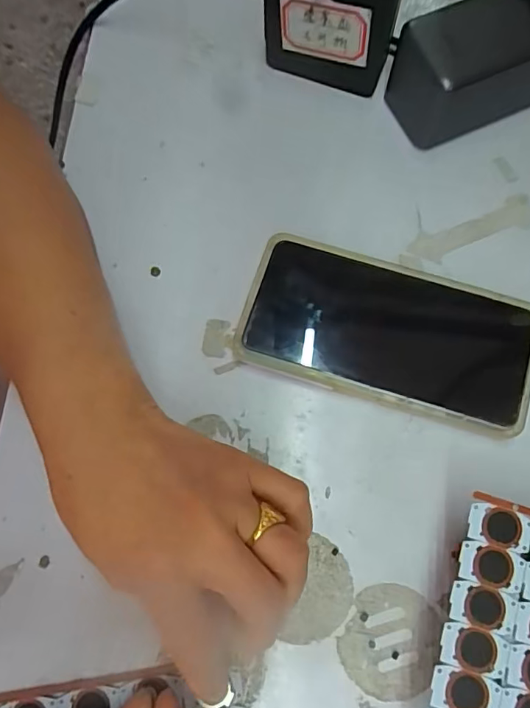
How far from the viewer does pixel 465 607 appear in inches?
7.91

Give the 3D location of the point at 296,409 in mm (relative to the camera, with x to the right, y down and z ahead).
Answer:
(19, 34, 271)

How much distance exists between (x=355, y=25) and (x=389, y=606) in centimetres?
32.9

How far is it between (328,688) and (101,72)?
409 mm

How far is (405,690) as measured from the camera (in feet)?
0.73

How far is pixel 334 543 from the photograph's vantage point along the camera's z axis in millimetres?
247

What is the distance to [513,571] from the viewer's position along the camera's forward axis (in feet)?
0.67

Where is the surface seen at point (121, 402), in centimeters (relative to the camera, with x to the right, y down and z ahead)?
(-6.6, 2.5, 22.6)

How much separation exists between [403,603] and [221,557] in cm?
11.0

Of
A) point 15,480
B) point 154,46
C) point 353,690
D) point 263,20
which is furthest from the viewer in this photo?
point 154,46

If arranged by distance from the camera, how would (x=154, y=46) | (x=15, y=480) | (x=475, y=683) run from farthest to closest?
(x=154, y=46), (x=15, y=480), (x=475, y=683)

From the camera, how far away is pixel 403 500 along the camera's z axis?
0.837 ft

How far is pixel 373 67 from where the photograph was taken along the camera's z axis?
32.6 centimetres

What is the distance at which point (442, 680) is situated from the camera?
0.627 feet

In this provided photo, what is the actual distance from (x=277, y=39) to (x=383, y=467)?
278 millimetres

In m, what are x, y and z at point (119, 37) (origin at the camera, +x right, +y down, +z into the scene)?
(-0.099, -0.215, 0.363)

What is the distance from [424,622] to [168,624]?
5.23 inches

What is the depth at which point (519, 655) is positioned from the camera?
194 millimetres

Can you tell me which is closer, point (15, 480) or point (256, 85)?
point (15, 480)

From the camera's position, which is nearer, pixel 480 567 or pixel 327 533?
pixel 480 567

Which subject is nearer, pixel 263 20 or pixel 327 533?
pixel 327 533

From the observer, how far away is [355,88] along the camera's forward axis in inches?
13.34
